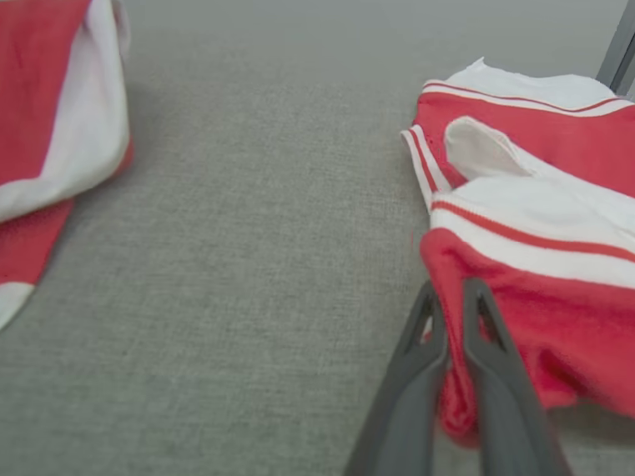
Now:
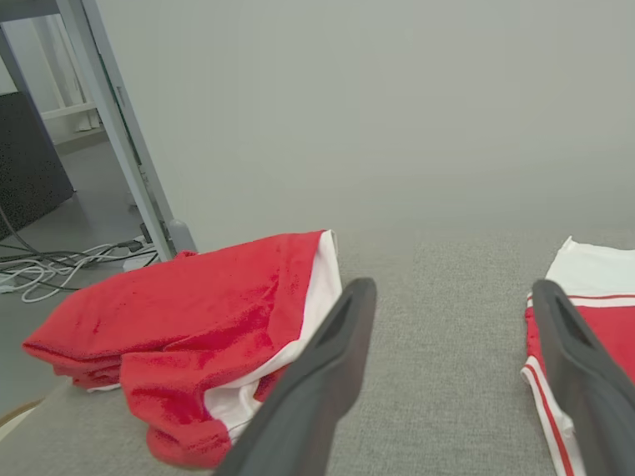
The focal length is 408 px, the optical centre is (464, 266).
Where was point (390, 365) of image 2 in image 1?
[206, 232]
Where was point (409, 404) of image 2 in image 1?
[231, 298]
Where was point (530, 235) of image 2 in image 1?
[449, 68]
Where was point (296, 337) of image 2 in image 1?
[32, 174]
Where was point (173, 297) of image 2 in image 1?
out of view
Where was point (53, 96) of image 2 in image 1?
out of view
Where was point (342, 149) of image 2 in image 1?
out of view
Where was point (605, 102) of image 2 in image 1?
out of view
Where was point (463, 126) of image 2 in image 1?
out of view
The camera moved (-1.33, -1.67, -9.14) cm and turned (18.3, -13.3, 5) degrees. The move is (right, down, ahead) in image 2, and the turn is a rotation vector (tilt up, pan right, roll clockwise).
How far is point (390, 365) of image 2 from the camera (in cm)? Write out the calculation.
Match in image 1: (206, 232)
Lens distortion: small
Corrected for the turn = (206, 232) rotated by (-18.3, 13.3, -5) degrees = (322, 378)
Shift in x = 322 − 390 = -68 px
Pixels from centre = 322 − 464 = -142 px
Depth = (focal length × move right − pixels from centre × move ahead) / shift = (408 × (-1.33) − (-142) × (-9.14)) / (-68) = (-542.64 − 1297.88) / (-68) = -1840.52 / (-68) = 27.1 cm
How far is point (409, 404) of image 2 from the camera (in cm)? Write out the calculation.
Match in image 1: (231, 298)
Lens distortion: small
Corrected for the turn = (231, 298) rotated by (-18.3, 13.3, -5) degrees = (340, 444)
Shift in x = 340 − 409 = -69 px
Pixels from centre = 340 − 464 = -124 px
Depth = (focal length × move right − pixels from centre × move ahead) / shift = (408 × (-1.33) − (-124) × (-9.14)) / (-69) = (-542.64 − 1133.36) / (-69) = -1676 / (-69) = 24.3 cm
